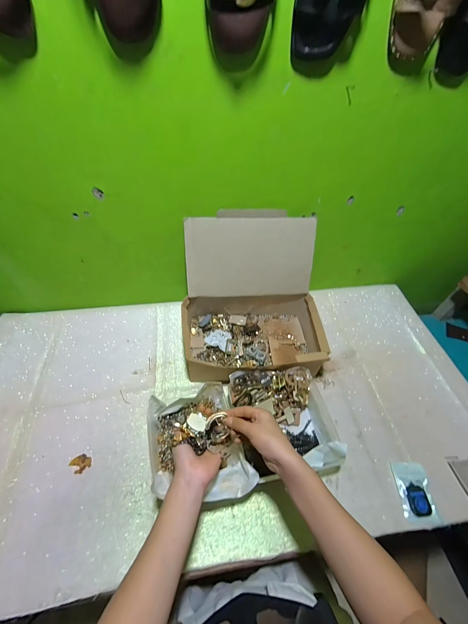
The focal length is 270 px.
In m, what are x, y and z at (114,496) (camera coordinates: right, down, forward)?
(-0.223, 0.344, 0.494)

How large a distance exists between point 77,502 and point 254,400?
0.377 meters

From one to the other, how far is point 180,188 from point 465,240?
81.4cm

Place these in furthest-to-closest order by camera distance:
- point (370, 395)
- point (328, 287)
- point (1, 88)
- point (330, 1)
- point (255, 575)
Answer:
point (328, 287) → point (370, 395) → point (255, 575) → point (1, 88) → point (330, 1)

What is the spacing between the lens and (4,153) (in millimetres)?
455

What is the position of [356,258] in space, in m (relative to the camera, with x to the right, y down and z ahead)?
(0.379, -0.164, 0.819)

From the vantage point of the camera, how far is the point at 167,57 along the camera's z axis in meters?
0.397

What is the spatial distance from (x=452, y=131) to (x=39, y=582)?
113.3 cm

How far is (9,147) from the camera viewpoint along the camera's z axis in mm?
450

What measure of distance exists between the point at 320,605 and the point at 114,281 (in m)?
0.709

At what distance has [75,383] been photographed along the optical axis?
622 millimetres

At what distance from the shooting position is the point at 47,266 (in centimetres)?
64.6

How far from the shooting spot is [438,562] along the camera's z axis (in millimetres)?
952

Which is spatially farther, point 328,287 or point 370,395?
point 328,287

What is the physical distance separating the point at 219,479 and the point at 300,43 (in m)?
0.707

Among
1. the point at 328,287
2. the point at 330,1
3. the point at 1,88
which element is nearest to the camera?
the point at 330,1

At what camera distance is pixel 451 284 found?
2.899ft

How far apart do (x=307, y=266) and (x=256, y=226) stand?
0.162 m

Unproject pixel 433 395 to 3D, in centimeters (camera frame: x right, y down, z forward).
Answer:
(48.1, 20.1, 63.8)

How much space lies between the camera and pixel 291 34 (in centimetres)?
39.5

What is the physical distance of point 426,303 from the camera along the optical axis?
0.932m

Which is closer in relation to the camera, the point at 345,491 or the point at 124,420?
the point at 345,491

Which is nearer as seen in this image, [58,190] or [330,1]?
[330,1]
